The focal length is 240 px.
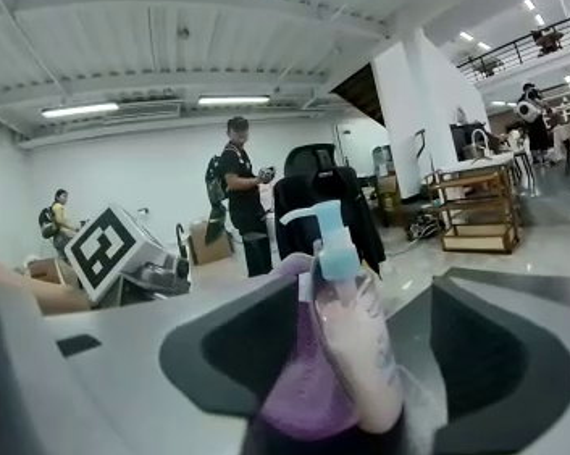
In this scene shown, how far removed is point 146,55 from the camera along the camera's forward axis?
257.4 centimetres

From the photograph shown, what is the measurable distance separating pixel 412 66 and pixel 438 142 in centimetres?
101.6

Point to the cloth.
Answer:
(301, 392)

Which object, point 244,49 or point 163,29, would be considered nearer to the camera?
point 163,29

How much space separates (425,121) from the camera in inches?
90.88

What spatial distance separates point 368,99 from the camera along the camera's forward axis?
4174 mm

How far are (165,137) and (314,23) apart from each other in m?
3.483

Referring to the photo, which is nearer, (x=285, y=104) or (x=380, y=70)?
(x=380, y=70)

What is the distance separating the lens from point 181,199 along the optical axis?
15.447 feet

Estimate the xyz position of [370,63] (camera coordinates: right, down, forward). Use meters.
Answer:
(1.291, -2.672, 3.218)

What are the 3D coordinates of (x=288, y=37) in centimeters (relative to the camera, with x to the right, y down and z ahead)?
(-10.8, -242.7, 262.1)

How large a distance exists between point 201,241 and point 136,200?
139.9 cm

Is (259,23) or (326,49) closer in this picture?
(259,23)

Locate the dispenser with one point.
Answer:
(349,344)

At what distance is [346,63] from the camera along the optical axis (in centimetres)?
320.1

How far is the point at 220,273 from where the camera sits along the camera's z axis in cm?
372.0

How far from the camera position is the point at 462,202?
1.953 meters

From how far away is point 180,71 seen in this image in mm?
3144

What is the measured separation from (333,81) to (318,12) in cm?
173.0
